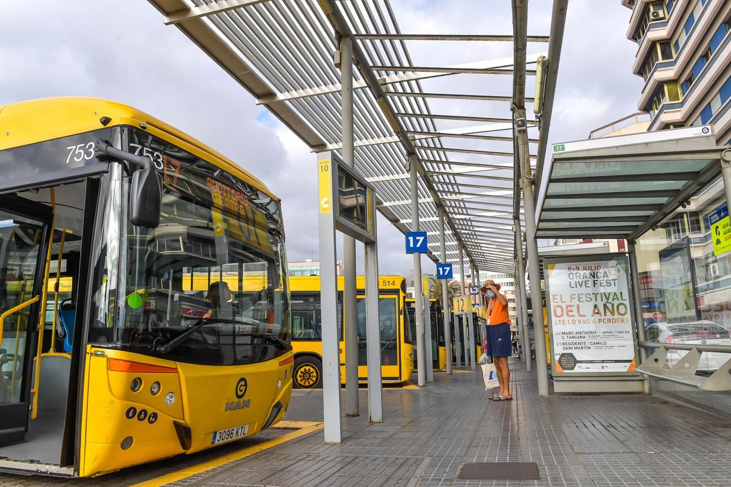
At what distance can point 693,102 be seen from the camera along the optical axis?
123 ft

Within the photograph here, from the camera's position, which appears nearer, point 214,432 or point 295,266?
point 214,432

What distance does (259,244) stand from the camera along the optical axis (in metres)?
5.91

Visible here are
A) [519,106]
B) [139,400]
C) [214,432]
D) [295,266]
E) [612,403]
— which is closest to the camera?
[139,400]

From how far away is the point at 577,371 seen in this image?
32.4 ft

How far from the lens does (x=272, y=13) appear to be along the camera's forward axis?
946cm

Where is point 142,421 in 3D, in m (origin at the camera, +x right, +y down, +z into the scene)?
(-1.68, 1.34, 4.29)

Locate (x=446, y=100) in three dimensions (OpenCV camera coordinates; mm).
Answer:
(2045, -3602, 14383)

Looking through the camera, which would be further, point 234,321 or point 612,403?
point 612,403

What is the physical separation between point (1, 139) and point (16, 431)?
2603 mm

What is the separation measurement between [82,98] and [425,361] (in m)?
11.0

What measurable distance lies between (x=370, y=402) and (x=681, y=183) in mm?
4940

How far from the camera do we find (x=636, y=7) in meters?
45.4

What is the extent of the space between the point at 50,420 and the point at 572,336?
8.01m

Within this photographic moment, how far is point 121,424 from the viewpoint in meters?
4.14

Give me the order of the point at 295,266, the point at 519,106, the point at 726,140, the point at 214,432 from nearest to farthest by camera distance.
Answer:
1. the point at 214,432
2. the point at 726,140
3. the point at 519,106
4. the point at 295,266

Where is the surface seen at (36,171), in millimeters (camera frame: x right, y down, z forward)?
(-2780, -610, 4824)

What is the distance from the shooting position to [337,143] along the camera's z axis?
1484cm

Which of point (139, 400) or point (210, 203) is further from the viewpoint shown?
point (210, 203)

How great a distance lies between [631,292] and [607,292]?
399mm

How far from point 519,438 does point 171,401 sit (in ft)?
11.5

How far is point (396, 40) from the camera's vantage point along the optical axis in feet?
36.6

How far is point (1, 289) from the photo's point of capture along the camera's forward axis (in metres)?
5.14
